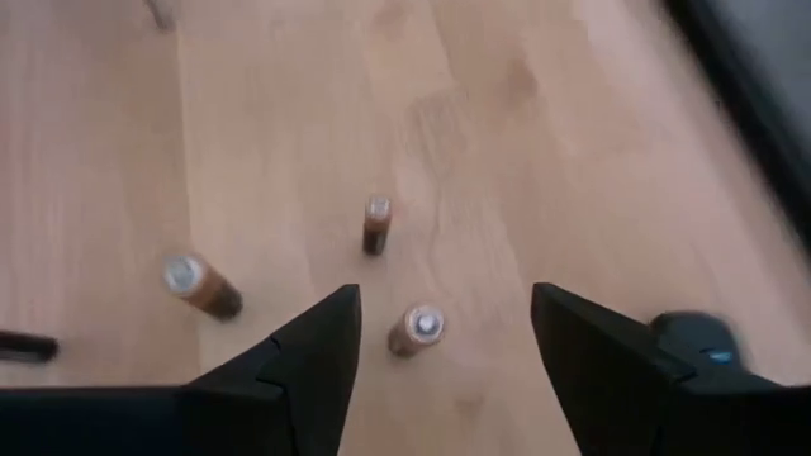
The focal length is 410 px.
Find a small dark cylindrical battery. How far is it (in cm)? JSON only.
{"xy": [198, 284], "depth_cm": 12.2}
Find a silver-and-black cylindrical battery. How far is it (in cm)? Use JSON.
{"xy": [23, 347], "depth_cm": 13.9}
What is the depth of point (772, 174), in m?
0.225
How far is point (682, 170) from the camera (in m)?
0.224
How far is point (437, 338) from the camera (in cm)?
12.6
